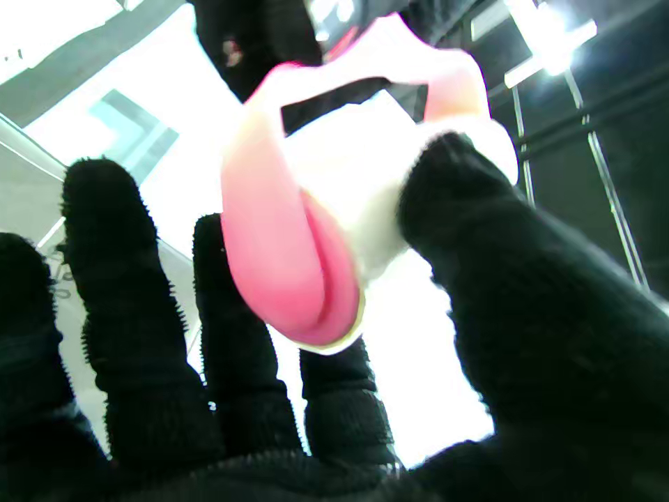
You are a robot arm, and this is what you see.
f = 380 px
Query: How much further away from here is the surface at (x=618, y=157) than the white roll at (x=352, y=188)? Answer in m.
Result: Roughly 2.82 m
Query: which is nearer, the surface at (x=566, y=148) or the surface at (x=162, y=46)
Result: The surface at (x=162, y=46)
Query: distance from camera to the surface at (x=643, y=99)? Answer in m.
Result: Roughly 2.90 m
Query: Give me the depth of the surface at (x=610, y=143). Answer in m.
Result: Roughly 2.97 m
